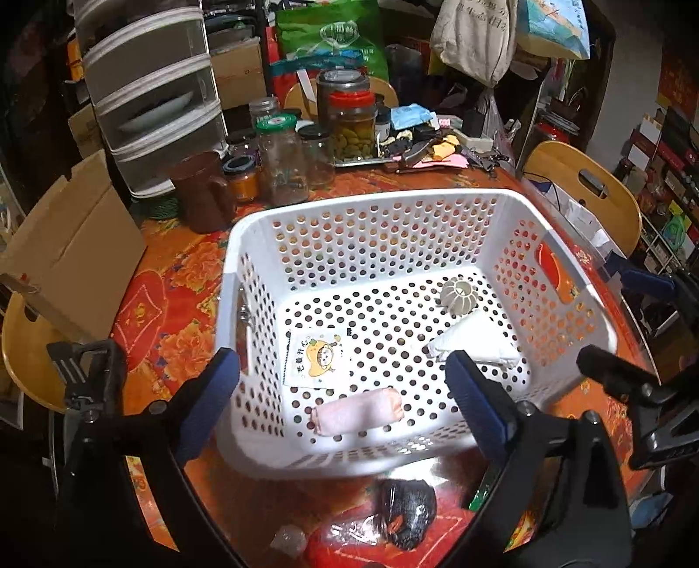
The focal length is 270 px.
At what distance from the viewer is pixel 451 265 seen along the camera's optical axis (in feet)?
1.068

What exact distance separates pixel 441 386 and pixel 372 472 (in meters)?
0.155

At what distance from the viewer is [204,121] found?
0.371 meters

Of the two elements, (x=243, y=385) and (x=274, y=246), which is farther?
(x=274, y=246)

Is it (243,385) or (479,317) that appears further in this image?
(479,317)

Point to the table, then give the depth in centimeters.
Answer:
(175, 306), 31.8 centimeters

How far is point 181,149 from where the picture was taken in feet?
1.211

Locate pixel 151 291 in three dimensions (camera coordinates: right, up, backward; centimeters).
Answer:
(-29.1, -2.4, -33.4)

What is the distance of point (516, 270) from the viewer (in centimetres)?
26.8

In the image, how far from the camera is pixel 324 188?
0.469m

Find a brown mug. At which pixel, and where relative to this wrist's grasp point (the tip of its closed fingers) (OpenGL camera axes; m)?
[203, 197], offset (-0.209, 0.153, -0.225)

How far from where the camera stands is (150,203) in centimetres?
40.9

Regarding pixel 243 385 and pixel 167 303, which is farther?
pixel 167 303

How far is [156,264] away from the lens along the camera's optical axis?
36.7 centimetres

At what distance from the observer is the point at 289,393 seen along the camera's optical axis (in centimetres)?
24.2

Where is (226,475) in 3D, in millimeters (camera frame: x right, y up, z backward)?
(-116, -199, -194)

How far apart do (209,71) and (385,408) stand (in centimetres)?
57.4

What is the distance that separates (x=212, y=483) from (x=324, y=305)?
24.0 cm

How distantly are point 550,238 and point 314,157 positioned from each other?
365mm

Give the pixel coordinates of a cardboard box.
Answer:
(74, 249)
